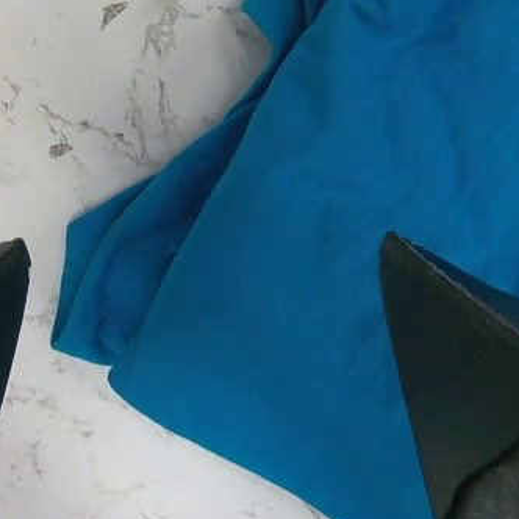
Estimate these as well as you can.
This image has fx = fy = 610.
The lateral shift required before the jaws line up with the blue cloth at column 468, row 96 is 0.098m right.
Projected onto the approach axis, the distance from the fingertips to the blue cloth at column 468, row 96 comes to 0.085m.
